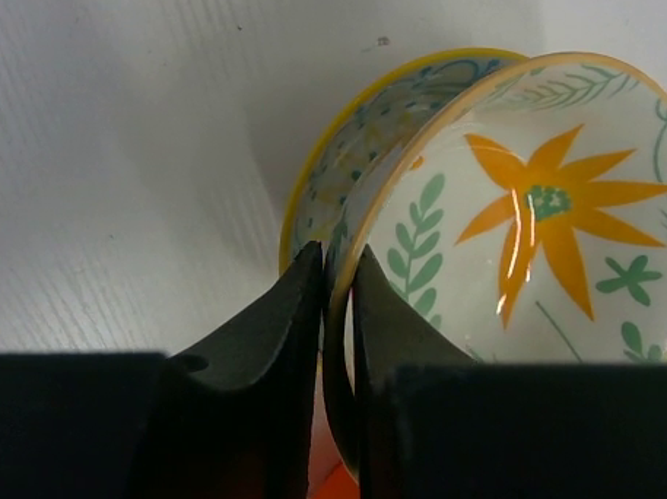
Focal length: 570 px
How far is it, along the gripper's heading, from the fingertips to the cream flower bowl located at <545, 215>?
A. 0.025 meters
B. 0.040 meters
B. 0.040 meters
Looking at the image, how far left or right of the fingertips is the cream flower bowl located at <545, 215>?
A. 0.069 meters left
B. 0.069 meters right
B. 0.069 meters right
